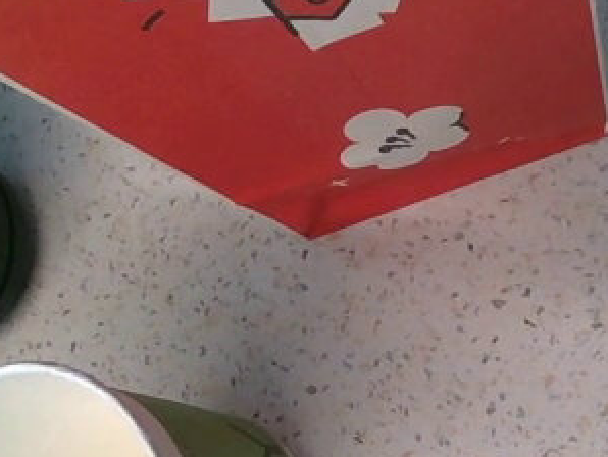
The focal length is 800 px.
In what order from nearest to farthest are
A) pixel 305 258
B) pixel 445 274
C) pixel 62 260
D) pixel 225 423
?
1. pixel 225 423
2. pixel 445 274
3. pixel 305 258
4. pixel 62 260

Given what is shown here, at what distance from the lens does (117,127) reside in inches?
7.39

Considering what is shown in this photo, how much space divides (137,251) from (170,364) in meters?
0.047

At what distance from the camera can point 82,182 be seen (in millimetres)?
336

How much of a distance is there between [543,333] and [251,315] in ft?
0.343

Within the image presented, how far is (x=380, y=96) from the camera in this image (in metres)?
0.199

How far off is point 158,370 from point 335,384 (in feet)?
0.237

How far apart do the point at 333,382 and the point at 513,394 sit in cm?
6.2

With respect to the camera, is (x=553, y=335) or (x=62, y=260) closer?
(x=553, y=335)

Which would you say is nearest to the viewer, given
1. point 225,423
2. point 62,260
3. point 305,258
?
point 225,423

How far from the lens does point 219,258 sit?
0.992ft

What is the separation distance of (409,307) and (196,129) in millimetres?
107

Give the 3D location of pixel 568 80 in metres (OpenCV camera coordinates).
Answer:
(0.069, -0.038, 0.211)

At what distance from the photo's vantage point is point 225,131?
200mm

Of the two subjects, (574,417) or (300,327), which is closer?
(574,417)

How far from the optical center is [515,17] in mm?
178

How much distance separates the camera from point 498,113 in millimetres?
219

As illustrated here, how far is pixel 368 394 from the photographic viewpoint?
26.8 cm

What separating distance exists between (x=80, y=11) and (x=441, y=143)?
112 millimetres

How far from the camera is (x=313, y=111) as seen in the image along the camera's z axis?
19.9 cm

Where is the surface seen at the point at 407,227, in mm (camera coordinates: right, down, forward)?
(36, 0, 276)

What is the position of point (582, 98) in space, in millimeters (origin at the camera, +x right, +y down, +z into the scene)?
(77, -36, 224)

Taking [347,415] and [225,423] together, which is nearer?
[225,423]
